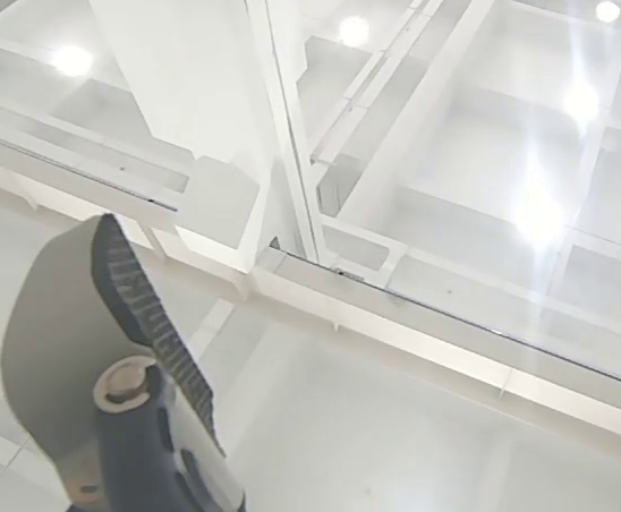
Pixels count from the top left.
Between point [478, 343] and point [490, 201], which is further from where the shot was taken?
[a] point [478, 343]
[b] point [490, 201]
=> b
What's the camera's distance to point [203, 289]?
[a] 6.70 m
[b] 21.77 m
[c] 12.08 m
[d] 3.72 m
=> d
Checking: how far is point [510, 448] from my camera right now?
[a] 2.96 m
[b] 5.72 m
=> a
please estimate depth for point [538, 111]
[a] 3.63 m
[b] 5.40 m
[c] 1.64 m
[d] 2.44 m
=> a
Estimate the distance from the camera to point [416, 211].
[a] 2.23 m
[b] 3.51 m
[c] 1.42 m
[d] 0.90 m
=> b
